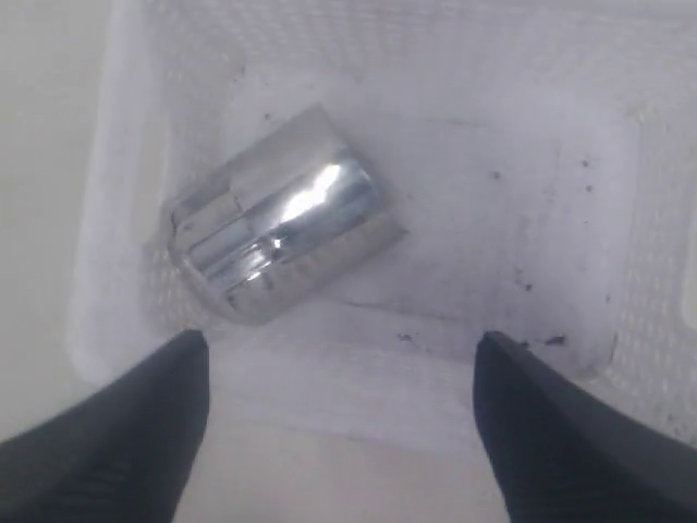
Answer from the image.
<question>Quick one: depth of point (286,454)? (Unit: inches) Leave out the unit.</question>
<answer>10.8</answer>
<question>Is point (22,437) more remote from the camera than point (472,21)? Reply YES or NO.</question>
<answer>NO</answer>
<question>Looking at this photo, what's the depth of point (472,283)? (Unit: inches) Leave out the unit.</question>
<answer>10.2</answer>
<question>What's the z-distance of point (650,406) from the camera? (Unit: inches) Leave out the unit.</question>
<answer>9.9</answer>
